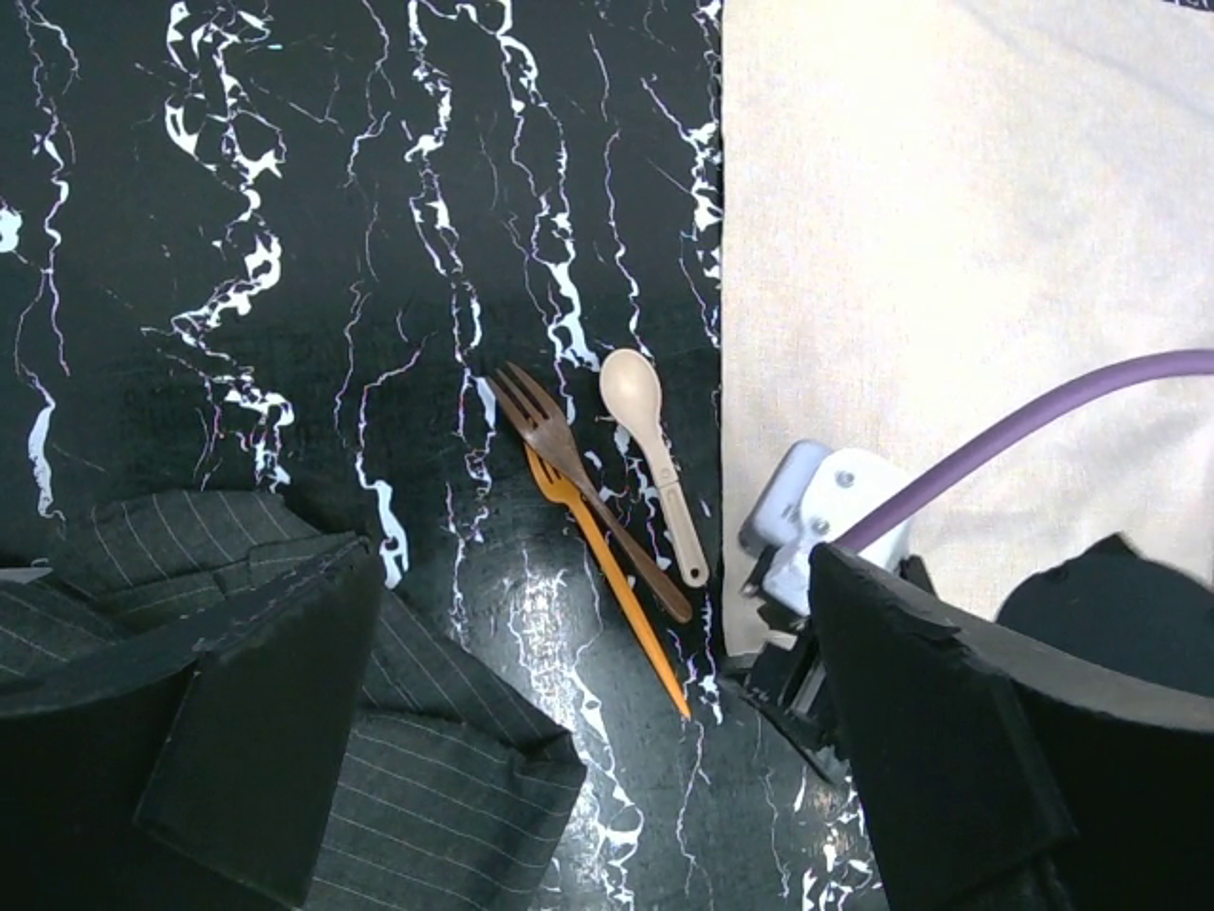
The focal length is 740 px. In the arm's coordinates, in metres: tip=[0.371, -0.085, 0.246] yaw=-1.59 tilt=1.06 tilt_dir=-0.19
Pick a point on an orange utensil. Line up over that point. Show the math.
Orange utensil: at (554, 484)
Where the gripper would land: (463, 572)
Error right in the picture ≈ 0.044 m
Error up in the picture ≈ 0.045 m
Picture right, in the arm's axes = (cos(yaw), sin(yaw)) = (cos(-1.59), sin(-1.59)) = (-0.019, -1.000)
Picture up, in the arm's axes = (-sin(yaw), cos(yaw)) = (1.000, -0.019)
Move = error right * picture right + error up * picture up = 0.044 * (-0.019, -1.000) + 0.045 * (1.000, -0.019) = (0.044, -0.045) m
New position = tip + move = (0.371, -0.085) + (0.044, -0.045) = (0.415, -0.130) m
Length of the move = sqrt(0.044^2 + (-0.045)^2) = 0.063 m
Lined up before moving (within 0.02 m)? 0.063 >= 0.02, so no
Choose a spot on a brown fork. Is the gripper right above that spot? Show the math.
Brown fork: at (533, 412)
Where the gripper would land: (463, 572)
Error right in the picture ≈ 0.028 m
Error up in the picture ≈ 0.079 m
Picture right, in the arm's axes = (cos(yaw), sin(yaw)) = (cos(-1.59), sin(-1.59)) = (-0.019, -1.000)
Picture up, in the arm's axes = (-sin(yaw), cos(yaw)) = (1.000, -0.019)
Move = error right * picture right + error up * picture up = 0.028 * (-0.019, -1.000) + 0.079 * (1.000, -0.019) = (0.078, -0.030) m
New position = tip + move = (0.371, -0.085) + (0.078, -0.030) = (0.449, -0.115) m
Length of the move = sqrt(0.078^2 + (-0.030)^2) = 0.084 m
Lined up (within 0.02 m)? 0.084 >= 0.02, so no
